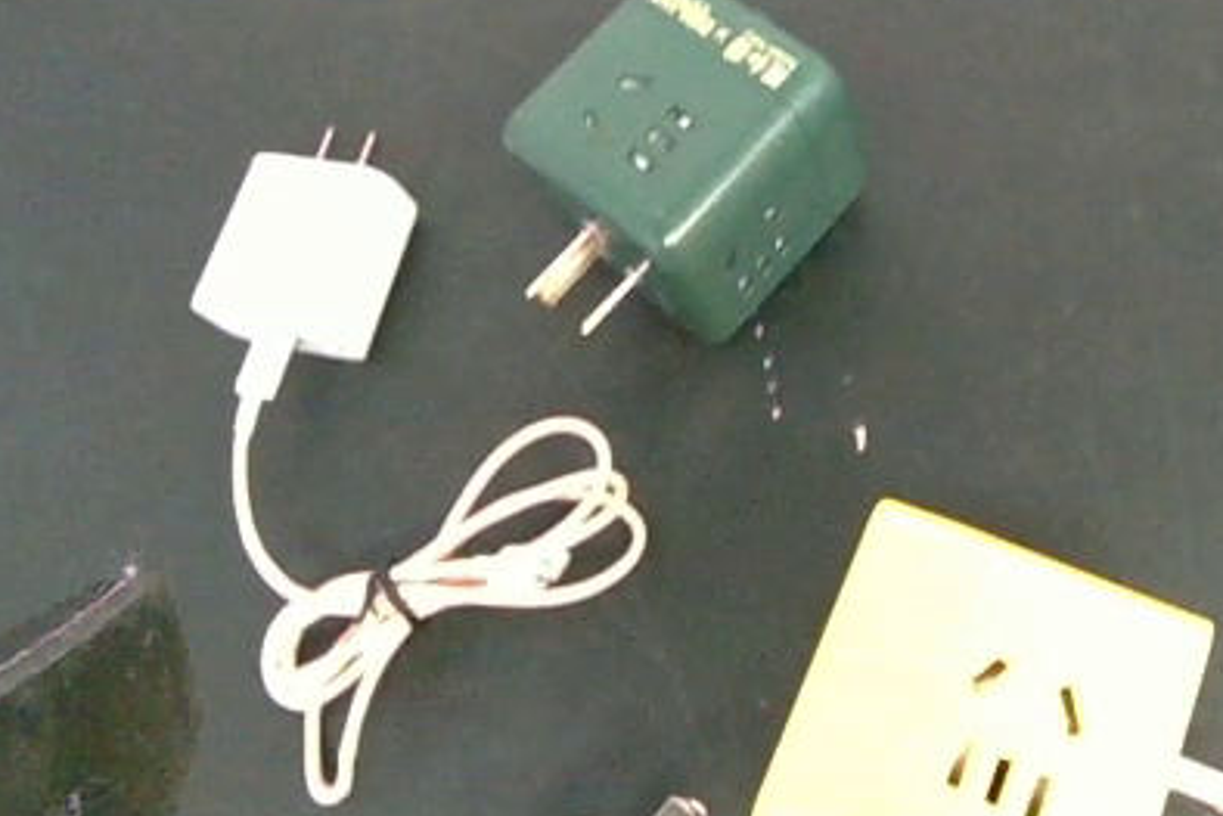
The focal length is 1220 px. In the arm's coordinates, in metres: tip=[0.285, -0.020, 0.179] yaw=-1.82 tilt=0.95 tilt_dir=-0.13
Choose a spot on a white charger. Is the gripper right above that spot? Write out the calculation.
White charger: pixel (311, 259)
Going straight down, the gripper lands at: (869, 773)
Gap right in the picture ≈ -0.136 m
Gap up in the picture ≈ 0.119 m
Picture right, in the arm's axes = (cos(yaw), sin(yaw)) = (cos(-1.82), sin(-1.82)) = (-0.247, -0.969)
Picture up, in the arm's axes = (-sin(yaw), cos(yaw)) = (0.969, -0.247)
Move = gap right × picture right + gap up × picture up = -0.136 × (-0.247, -0.969) + 0.119 × (0.969, -0.247) = (0.149, 0.102) m
Goal = tip + move = (0.285, -0.020) + (0.149, 0.102) = (0.434, 0.082) m
Distance to move = √(0.149² + 0.102²) = 0.181 m
Lined up (within 0.02 m)? 0.181 ≥ 0.02, so no
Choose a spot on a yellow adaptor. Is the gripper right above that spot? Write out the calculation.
Yellow adaptor: pixel (988, 736)
Going straight down, the gripper lands at: (869, 773)
Gap right in the picture ≈ 0.018 m
Gap up in the picture ≈ 0.006 m
Picture right, in the arm's axes = (cos(yaw), sin(yaw)) = (cos(-1.82), sin(-1.82)) = (-0.247, -0.969)
Picture up, in the arm's axes = (-sin(yaw), cos(yaw)) = (0.969, -0.247)
Move = gap right × picture right + gap up × picture up = 0.018 × (-0.247, -0.969) + 0.006 × (0.969, -0.247) = (0.001, -0.019) m
Goal = tip + move = (0.285, -0.020) + (0.001, -0.019) = (0.286, -0.039) m
Distance to move = √(0.001² + (-0.019)²) = 0.019 m
Lined up (within 0.02 m)? 0.019 < 0.02, so yes
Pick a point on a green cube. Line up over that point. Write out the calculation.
Green cube: pixel (687, 150)
Going straight down, the gripper lands at: (869, 773)
Gap right in the picture ≈ -0.033 m
Gap up in the picture ≈ 0.119 m
Picture right, in the arm's axes = (cos(yaw), sin(yaw)) = (cos(-1.82), sin(-1.82)) = (-0.247, -0.969)
Picture up, in the arm's axes = (-sin(yaw), cos(yaw)) = (0.969, -0.247)
Move = gap right × picture right + gap up × picture up = -0.033 × (-0.247, -0.969) + 0.119 × (0.969, -0.247) = (0.123, 0.003) m
Goal = tip + move = (0.285, -0.020) + (0.123, 0.003) = (0.408, -0.017) m
Distance to move = √(0.123² + 0.003²) = 0.123 m
Lined up before moving (within 0.02 m)? 0.123 ≥ 0.02, so no
